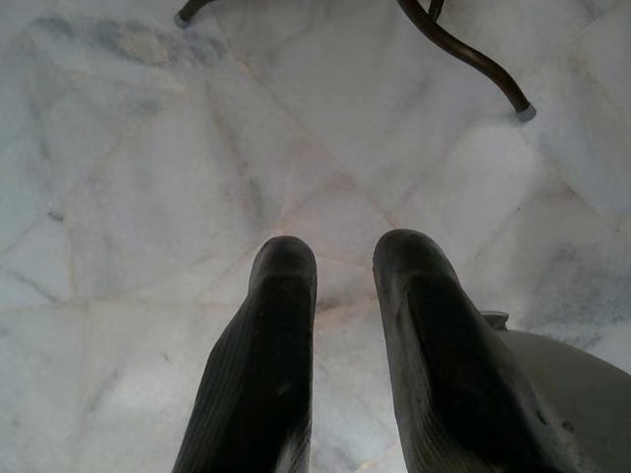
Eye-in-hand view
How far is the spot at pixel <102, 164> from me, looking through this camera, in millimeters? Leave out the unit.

727

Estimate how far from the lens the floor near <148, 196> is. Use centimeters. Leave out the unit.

70.9

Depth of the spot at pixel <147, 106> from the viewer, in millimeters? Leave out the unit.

732

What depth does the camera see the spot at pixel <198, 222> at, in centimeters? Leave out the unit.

69.4

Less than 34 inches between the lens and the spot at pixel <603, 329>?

yes

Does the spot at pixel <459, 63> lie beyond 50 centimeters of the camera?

yes

